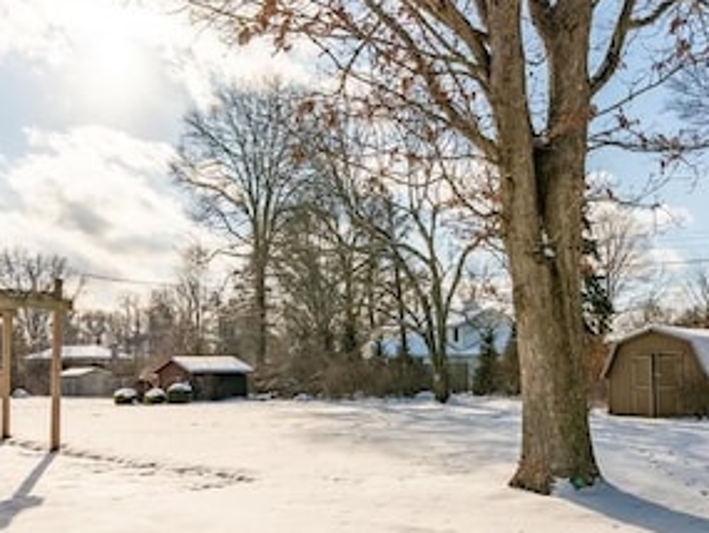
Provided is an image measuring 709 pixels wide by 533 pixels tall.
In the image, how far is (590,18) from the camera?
265 inches

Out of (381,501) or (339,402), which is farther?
(339,402)

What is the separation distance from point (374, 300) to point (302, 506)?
22840 mm

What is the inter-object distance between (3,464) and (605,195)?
8289mm

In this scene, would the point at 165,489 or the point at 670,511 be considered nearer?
the point at 670,511

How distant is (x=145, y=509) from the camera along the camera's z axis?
20.8ft

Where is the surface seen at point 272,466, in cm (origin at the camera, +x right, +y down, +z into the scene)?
(-101, 252, 892)

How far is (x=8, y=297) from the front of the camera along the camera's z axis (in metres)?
11.6

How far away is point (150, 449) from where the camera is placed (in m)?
11.2

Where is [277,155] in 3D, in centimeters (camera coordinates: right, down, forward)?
(-306, -439, 3011)

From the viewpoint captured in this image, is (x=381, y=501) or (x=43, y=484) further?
(x=43, y=484)

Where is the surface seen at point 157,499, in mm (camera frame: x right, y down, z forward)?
(-1857, 2226, 6825)

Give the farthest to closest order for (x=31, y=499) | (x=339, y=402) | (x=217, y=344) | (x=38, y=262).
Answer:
(x=38, y=262), (x=217, y=344), (x=339, y=402), (x=31, y=499)

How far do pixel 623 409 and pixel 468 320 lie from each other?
423 inches

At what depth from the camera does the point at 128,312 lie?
182 feet

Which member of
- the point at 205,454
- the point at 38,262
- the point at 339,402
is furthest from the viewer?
the point at 38,262

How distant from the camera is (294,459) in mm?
9629

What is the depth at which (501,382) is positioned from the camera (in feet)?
86.7

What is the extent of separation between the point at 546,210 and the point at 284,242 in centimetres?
2264

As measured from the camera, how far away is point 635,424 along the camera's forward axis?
1465 cm

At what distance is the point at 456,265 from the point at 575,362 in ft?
60.1

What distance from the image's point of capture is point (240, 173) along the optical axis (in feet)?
101

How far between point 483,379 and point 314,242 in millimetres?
8358
